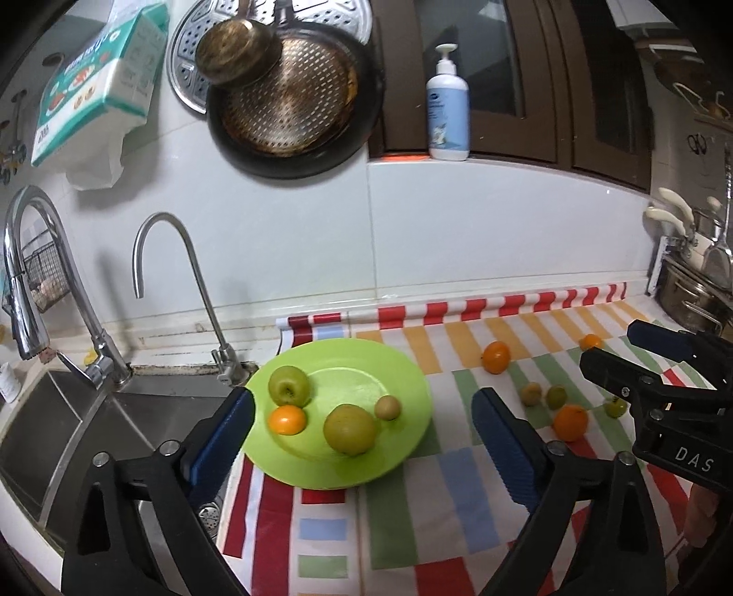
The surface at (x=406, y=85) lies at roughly 32.9 centimetres from the camera.
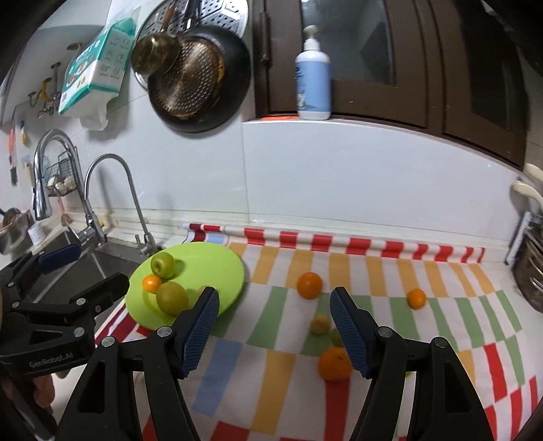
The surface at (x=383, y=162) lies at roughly 32.0 centimetres from the camera.
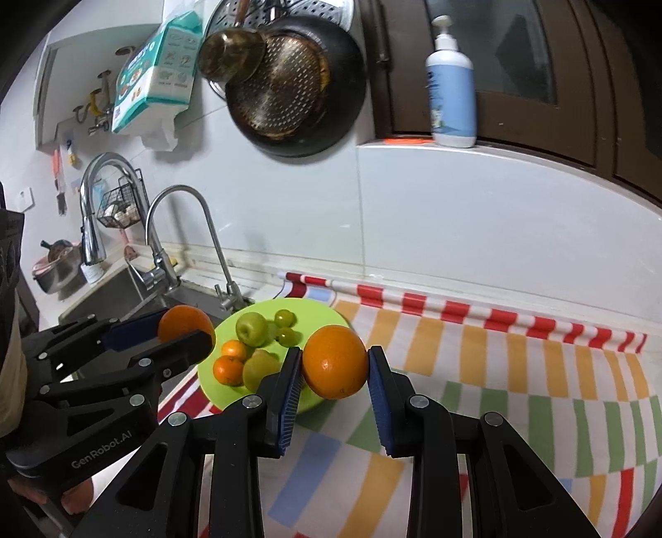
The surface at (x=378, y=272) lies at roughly 40.4 centimetres from the camera.
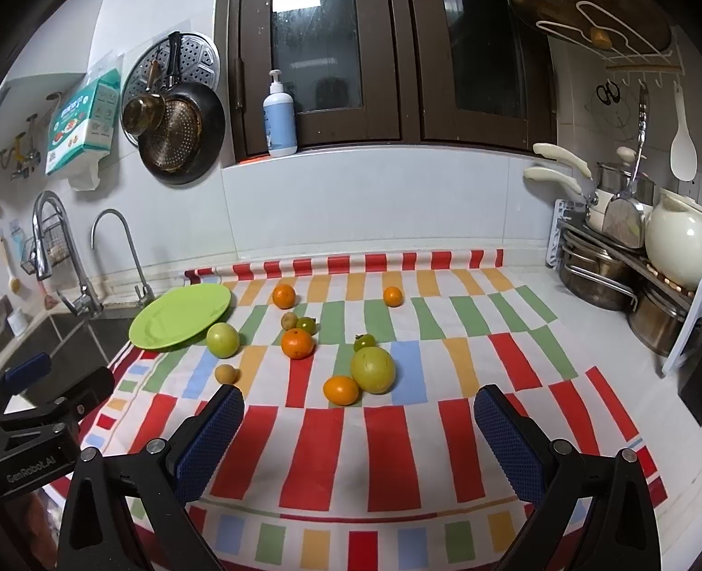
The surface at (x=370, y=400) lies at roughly 28.8 centimetres from the camera.
